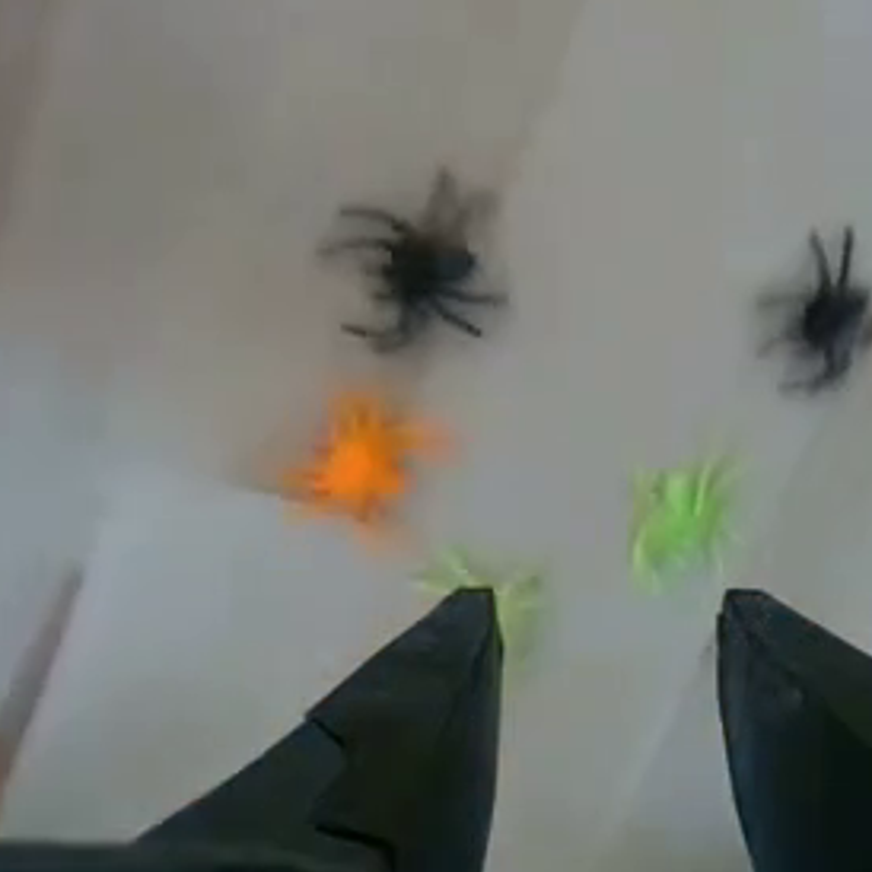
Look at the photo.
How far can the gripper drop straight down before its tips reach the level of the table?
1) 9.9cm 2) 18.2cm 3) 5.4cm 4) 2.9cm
1
